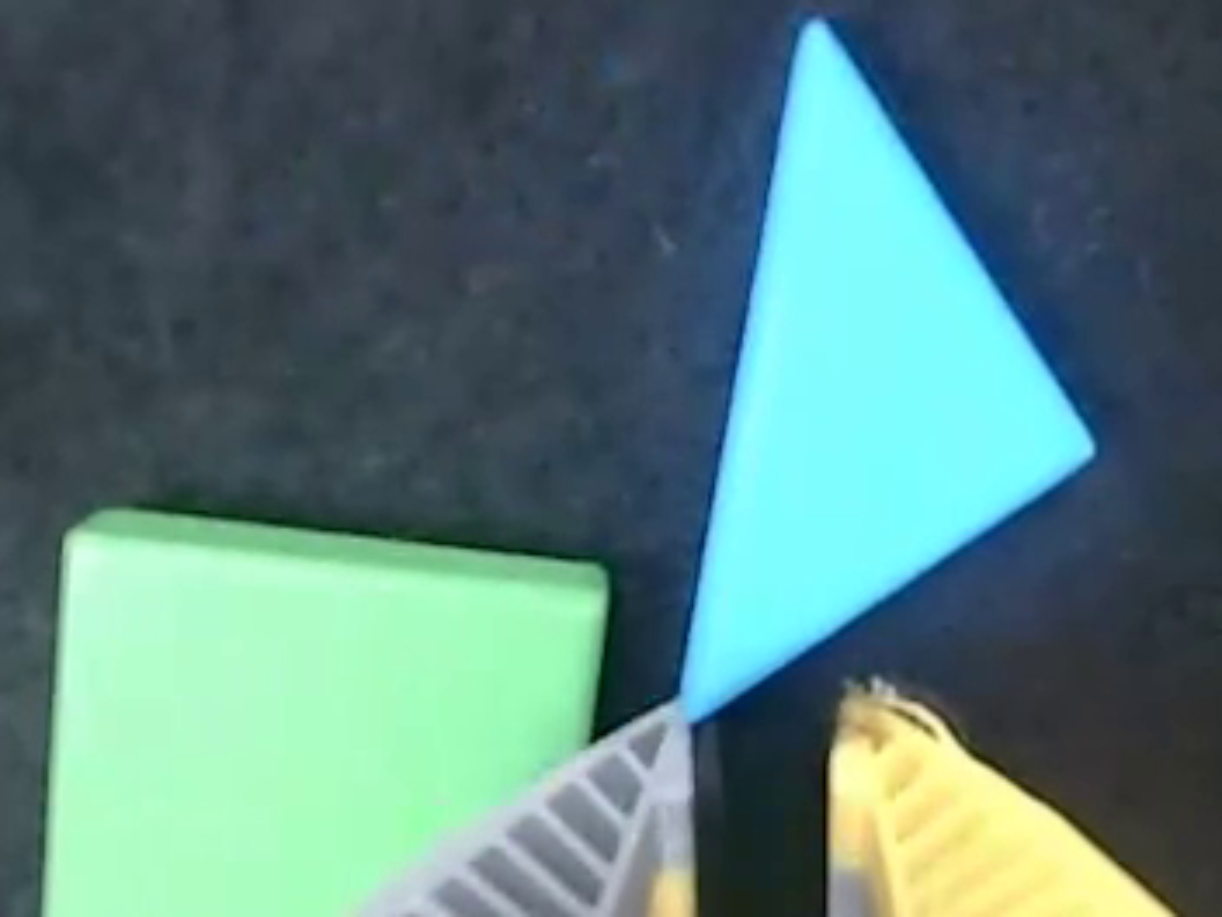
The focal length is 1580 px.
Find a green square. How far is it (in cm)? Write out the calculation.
Location: (303, 755)
Edge pixels: (51, 761), (508, 795)
Size in the image = sqrt((508 - 51)**2 + (795 - 761)**2) = 458 px
Real size ~ 3.0 cm
Distance = focal length * real size / size in the image = 1580 * 3.0 / 458 = 10.3 cm
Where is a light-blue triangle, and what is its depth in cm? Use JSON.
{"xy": [859, 359], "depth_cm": 10.5}
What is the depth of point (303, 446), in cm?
11.1
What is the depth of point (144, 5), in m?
0.103
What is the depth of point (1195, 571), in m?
0.120
